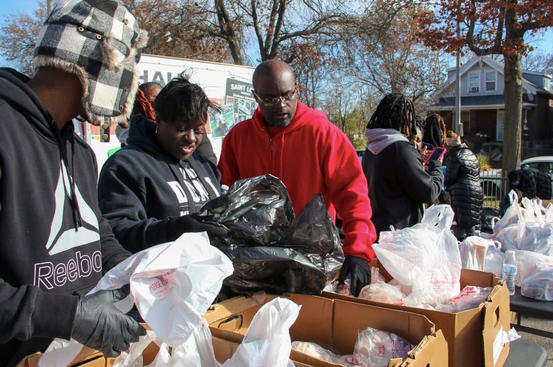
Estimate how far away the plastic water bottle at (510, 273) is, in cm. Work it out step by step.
Opposite edges: (511, 250), (510, 295)
True size ≈ 25.9 cm
Size in pixels = √((511 − 510)² + (295 − 250)²) = 45 px
Focal length ≈ 420 px
Distance = focal length × true size ÷ size in pixels = 420 × 25.9 ÷ 45 = 241.7 cm
